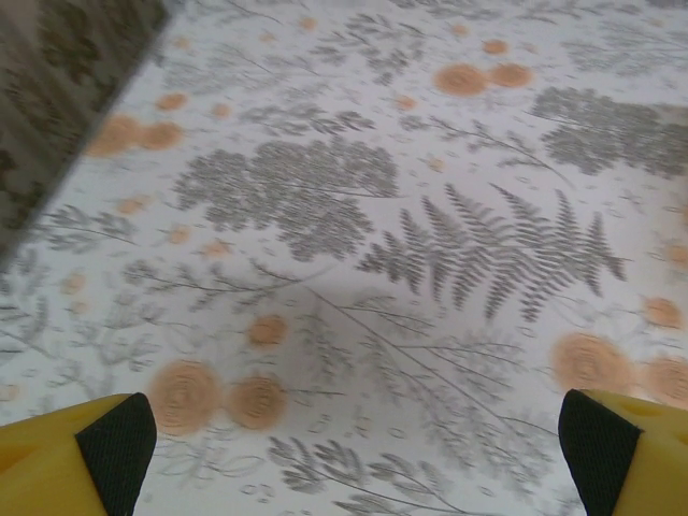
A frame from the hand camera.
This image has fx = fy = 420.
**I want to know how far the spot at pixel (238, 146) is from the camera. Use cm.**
Roughly 31 centimetres.

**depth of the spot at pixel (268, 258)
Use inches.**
I'd say 10 inches.

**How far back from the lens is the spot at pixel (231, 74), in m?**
0.36 metres.

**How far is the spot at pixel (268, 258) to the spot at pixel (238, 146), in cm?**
The distance is about 10 centimetres.

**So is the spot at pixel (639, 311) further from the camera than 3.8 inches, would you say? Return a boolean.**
true

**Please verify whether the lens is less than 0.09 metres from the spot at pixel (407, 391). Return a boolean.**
false

